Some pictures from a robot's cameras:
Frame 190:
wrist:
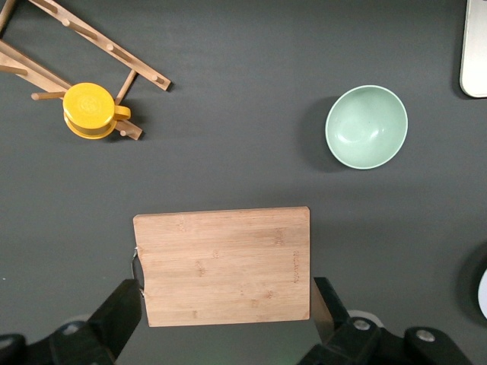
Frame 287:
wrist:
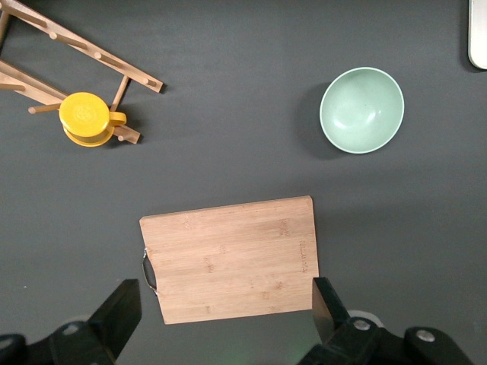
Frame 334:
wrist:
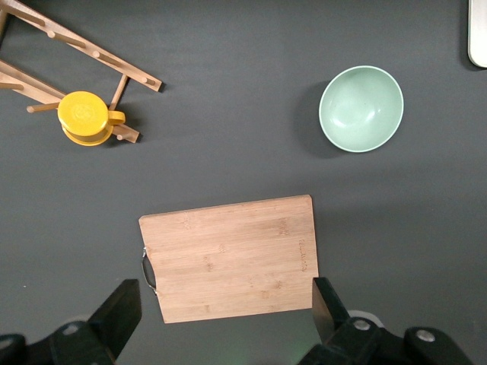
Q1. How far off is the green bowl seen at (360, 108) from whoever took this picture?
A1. It's roughly 51.3 cm from the lens.

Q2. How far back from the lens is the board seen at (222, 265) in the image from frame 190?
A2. About 57.4 cm.

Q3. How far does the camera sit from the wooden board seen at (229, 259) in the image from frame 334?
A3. Approximately 58.2 cm.

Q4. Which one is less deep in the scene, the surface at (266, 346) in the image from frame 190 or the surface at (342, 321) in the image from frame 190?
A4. The surface at (342, 321) in the image from frame 190.

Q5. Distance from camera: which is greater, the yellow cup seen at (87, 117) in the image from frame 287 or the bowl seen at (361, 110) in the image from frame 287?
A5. The bowl, it's more distant.

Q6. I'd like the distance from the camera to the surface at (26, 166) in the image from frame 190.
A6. The surface at (26, 166) in the image from frame 190 sits about 54.2 cm away.

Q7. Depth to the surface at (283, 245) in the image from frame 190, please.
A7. 56.5 cm from the camera.

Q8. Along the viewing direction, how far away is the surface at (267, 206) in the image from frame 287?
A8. Estimated at 55.4 cm.

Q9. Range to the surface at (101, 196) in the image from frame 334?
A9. Maybe 57.0 cm.

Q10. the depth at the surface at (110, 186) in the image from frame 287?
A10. The depth is 56.5 cm.

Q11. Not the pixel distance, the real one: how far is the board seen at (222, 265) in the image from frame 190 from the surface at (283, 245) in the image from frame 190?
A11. I get 12.6 cm.

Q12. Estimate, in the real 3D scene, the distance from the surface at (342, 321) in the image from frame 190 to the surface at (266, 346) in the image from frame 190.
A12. Around 59.6 cm.

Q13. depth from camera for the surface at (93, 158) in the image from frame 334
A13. 55.2 cm from the camera.

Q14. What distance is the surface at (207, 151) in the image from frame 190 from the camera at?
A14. It's about 54.0 cm away.

